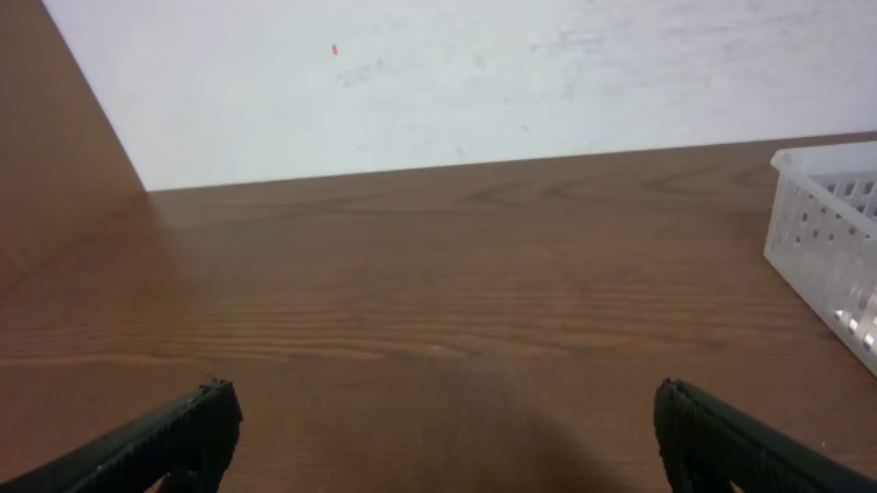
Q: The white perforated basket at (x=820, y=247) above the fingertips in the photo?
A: Yes.
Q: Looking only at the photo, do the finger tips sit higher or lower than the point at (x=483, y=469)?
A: Higher.
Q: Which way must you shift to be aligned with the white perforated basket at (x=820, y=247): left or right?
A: Right.
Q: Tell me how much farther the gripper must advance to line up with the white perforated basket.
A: 19.6 centimeters.
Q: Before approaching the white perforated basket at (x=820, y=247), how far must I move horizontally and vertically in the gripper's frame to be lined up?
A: Right 25.5 centimeters; down 5.8 centimeters.
